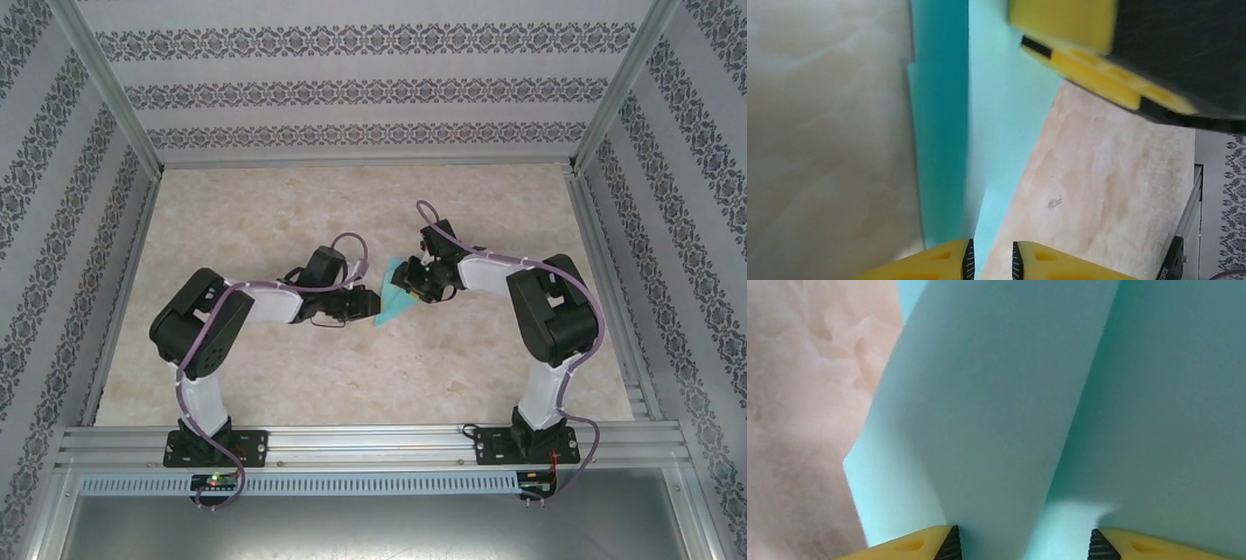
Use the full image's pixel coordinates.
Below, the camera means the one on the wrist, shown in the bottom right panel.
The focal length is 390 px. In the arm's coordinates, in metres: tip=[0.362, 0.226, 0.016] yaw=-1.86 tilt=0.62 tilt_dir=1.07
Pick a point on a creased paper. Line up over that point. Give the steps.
Creased paper: pixel (1057, 352)
Going straight down, the gripper lands at: (1038, 536)
Error right in the picture ≈ 0.004 m
Error up in the picture ≈ 0.046 m
Picture right, in the arm's axes = (cos(yaw), sin(yaw)) = (cos(-1.86), sin(-1.86)) = (-0.285, -0.958)
Picture up, in the arm's axes = (-sin(yaw), cos(yaw)) = (0.958, -0.285)
Move = error right × picture right + error up × picture up = 0.004 × (-0.285, -0.958) + 0.046 × (0.958, -0.285) = (0.043, -0.017) m
Target = tip + move = (0.362, 0.226) + (0.043, -0.017) = (0.405, 0.209) m
Distance to move = √(0.043² + (-0.017)²) = 0.046 m
Lined up before the move (within 0.02 m)? 0.046 ≥ 0.02, so no
